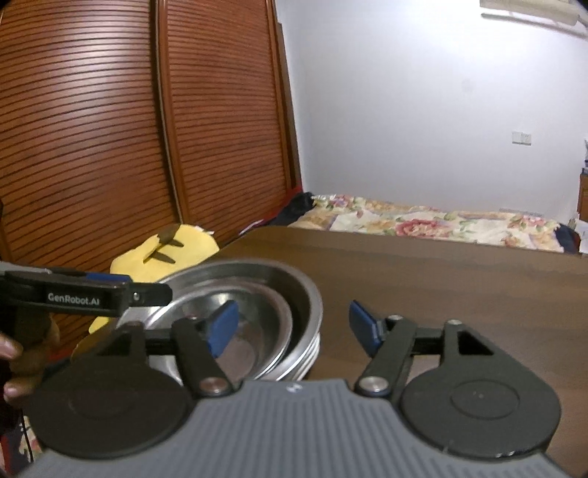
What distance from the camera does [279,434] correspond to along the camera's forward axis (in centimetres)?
4.1

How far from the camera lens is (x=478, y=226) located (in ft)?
3.529

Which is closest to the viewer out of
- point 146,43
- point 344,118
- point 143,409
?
point 143,409

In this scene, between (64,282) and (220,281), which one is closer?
(64,282)

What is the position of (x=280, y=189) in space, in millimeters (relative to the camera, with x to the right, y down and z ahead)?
(-83, -277, 1437)

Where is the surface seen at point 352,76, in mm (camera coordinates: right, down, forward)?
(458, -1344, 1897)

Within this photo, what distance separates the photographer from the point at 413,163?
1.941 meters

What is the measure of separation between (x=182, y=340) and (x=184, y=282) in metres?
0.200

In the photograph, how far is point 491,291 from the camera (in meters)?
0.272

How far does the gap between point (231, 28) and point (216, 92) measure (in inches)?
14.33

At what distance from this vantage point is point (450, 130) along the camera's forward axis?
1.683 meters

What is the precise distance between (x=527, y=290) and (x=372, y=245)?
26.3 cm

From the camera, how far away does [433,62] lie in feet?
4.981

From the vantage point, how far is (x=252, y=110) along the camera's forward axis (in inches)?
45.90

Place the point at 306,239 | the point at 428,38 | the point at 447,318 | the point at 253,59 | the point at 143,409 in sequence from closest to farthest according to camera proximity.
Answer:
the point at 143,409 < the point at 447,318 < the point at 306,239 < the point at 253,59 < the point at 428,38

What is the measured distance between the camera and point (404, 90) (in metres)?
1.739

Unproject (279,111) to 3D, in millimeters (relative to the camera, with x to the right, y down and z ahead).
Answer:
(-88, -683, 1323)

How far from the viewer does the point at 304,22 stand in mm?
1856

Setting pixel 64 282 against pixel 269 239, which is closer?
pixel 64 282

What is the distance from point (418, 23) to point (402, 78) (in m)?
0.520

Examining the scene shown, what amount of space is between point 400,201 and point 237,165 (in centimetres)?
147.2

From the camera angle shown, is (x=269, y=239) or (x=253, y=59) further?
(x=253, y=59)

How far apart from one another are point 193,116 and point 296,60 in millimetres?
1695
